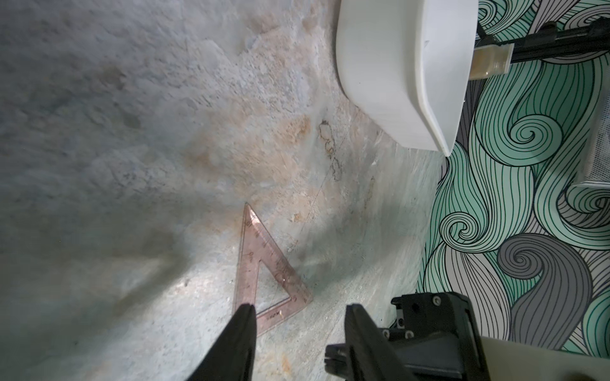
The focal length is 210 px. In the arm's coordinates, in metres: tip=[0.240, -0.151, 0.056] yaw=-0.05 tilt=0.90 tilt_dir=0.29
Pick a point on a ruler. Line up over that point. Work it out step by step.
Ruler: pixel (259, 251)
Where the gripper would land: (237, 273)
Offset right in the picture ~ 0.017 m
Offset up in the picture ~ 0.006 m
Picture right, in the arm's axes = (cos(yaw), sin(yaw)) = (cos(-0.05), sin(-0.05)) = (0.999, -0.050)
Picture up, in the arm's axes = (-sin(yaw), cos(yaw)) = (0.050, 0.999)
Move = offset right * picture right + offset up * picture up = 0.017 * (0.999, -0.050) + 0.006 * (0.050, 0.999) = (0.017, 0.005) m
New position = tip + move = (0.240, -0.151) + (0.017, 0.005) = (0.257, -0.146) m
Distance to move = sqrt(0.017**2 + 0.005**2) = 0.018 m
Already lined up (within 0.02 m)? 0.018 < 0.02, so yes
